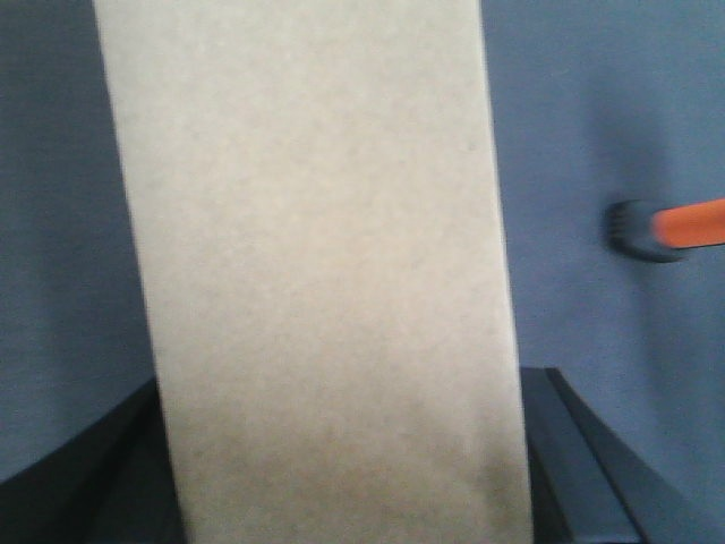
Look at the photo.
Q1. how far is it the point at 75,117 to the point at 326,271
A. 6.2 inches B. 3.9 inches C. 10.0 inches
A1. C. 10.0 inches

Q2. Distance between the point at 612,177 and the point at 527,520 please
A. 17.4 inches B. 9.4 inches C. 32.2 inches D. 5.1 inches
A2. A. 17.4 inches

Q3. Who's closer to the camera, the point at 326,271 or the point at 99,287?
A. the point at 326,271 B. the point at 99,287
A3. A. the point at 326,271

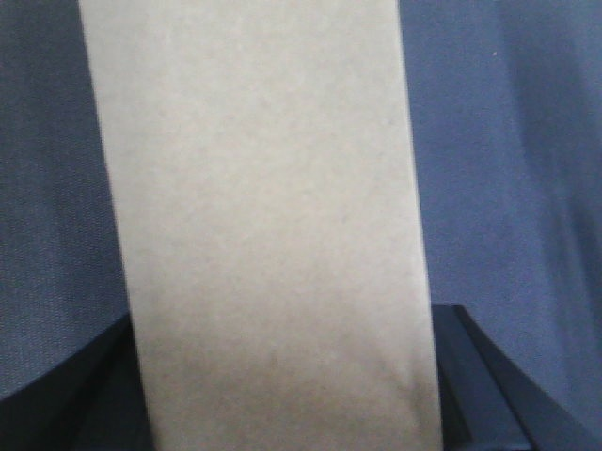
Q4. how far is it the point at 228,106 to the point at 248,435
A. 1.2 inches B. 2.2 inches
A4. B. 2.2 inches

Q5. Distance between the point at 475,262 and the point at 301,130 please
A. 8.2 inches B. 14.5 inches
A5. B. 14.5 inches

Q6. Who's closer to the camera, the point at 532,16 or the point at 260,60?
A. the point at 532,16 B. the point at 260,60
A6. B. the point at 260,60

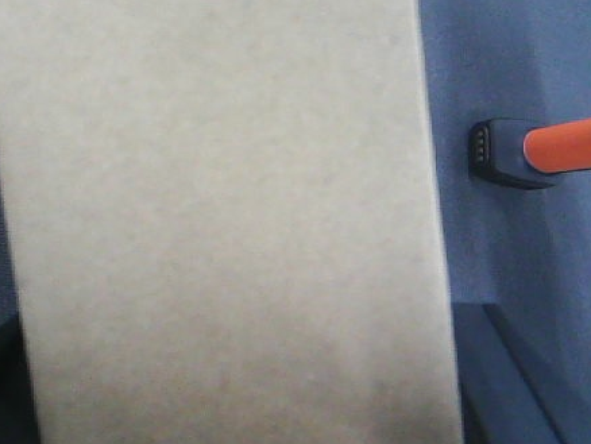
Q7. how far is it the point at 208,297 to the point at 296,421
A. 0.6 inches B. 1.2 inches
A7. A. 0.6 inches

Q8. Distance between the point at 136,38 and the point at 360,11 please
A. 1.9 inches B. 1.0 inches
A8. B. 1.0 inches

